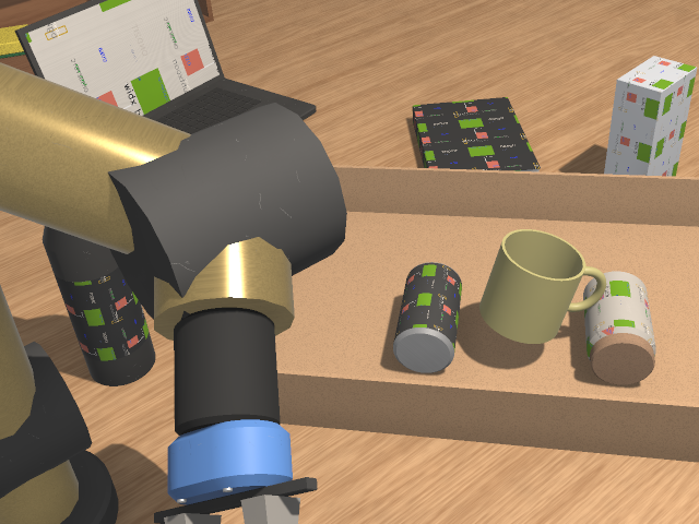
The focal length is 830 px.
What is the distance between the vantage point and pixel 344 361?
0.929 metres

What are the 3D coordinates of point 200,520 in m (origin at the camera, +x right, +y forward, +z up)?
(-0.080, 0.445, -0.139)

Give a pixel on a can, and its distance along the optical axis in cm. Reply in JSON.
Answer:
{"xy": [428, 318], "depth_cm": 87.9}

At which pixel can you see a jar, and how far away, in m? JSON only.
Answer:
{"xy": [619, 330], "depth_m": 0.845}

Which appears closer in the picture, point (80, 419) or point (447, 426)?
point (80, 419)

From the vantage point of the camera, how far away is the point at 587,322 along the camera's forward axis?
892mm

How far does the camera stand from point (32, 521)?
72.2 cm

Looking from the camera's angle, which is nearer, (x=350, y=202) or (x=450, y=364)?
(x=450, y=364)

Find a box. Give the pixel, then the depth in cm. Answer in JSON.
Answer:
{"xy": [650, 118], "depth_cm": 104.9}

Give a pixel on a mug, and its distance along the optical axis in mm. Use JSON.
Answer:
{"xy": [531, 295], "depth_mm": 829}

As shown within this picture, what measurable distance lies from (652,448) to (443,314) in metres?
0.245

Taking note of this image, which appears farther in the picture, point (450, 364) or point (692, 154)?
point (692, 154)

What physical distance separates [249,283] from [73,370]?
578mm

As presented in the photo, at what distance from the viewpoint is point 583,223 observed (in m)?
1.109

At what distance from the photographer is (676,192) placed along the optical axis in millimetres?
1061

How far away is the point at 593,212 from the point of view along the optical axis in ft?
3.610

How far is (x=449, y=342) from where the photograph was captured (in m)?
0.872

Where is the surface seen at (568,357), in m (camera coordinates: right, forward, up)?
(0.241, 0.911, -0.105)

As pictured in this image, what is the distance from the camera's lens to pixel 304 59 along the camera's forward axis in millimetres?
1611

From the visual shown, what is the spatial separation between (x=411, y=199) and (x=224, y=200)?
0.704 meters

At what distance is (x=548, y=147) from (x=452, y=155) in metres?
0.168
